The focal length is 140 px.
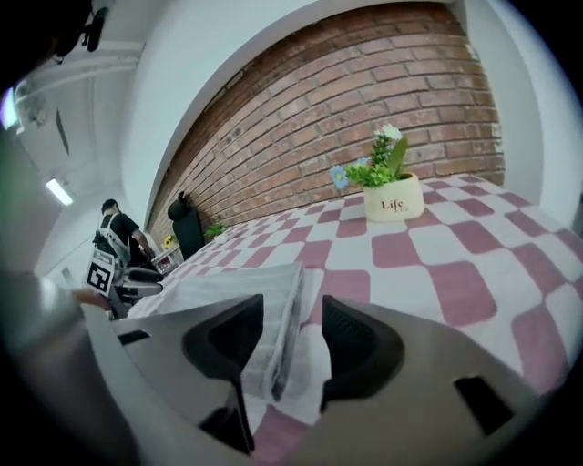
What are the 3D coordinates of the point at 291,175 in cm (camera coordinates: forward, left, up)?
(55.9, -0.1, 23.6)

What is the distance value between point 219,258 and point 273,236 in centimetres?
20.3

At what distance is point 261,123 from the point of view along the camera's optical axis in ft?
1.604

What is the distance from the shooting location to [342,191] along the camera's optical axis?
1.667ft

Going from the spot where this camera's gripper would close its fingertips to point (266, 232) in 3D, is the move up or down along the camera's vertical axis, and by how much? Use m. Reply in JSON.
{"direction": "up", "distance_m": 0.046}

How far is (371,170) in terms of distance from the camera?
0.202 m

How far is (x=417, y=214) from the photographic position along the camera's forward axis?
0.207 meters

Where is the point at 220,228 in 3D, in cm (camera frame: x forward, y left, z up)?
(59.0, 32.6, 0.8)

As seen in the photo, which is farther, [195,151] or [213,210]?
[213,210]

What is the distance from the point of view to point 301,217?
0.470 meters

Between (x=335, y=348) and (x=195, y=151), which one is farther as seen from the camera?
(x=195, y=151)

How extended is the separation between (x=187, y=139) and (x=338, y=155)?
3.187 ft

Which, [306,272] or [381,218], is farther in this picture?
[381,218]

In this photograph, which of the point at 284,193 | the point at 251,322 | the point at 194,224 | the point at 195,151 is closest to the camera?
the point at 251,322

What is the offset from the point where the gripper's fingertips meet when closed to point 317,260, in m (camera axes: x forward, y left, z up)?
(0.128, -0.052, 0.000)

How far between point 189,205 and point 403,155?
4.581ft

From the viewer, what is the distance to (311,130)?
0.438 meters

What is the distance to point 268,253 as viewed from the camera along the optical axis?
0.332 metres

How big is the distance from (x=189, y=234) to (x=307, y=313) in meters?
1.176

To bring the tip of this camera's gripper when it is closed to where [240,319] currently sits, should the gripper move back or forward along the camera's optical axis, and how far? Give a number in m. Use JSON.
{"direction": "back", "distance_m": 0.038}

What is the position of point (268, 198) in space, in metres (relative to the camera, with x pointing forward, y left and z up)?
(0.670, 0.118, 0.159)

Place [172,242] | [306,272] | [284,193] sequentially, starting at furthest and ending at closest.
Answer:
[172,242] > [284,193] > [306,272]

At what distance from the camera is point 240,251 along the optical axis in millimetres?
413

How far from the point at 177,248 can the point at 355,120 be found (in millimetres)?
2031

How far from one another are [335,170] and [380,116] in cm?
37.9

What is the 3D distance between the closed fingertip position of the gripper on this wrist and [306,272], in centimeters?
11.5

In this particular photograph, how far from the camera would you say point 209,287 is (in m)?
0.234
